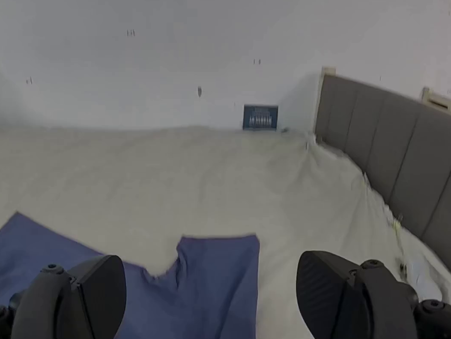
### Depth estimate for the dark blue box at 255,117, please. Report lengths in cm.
122.8 centimetres

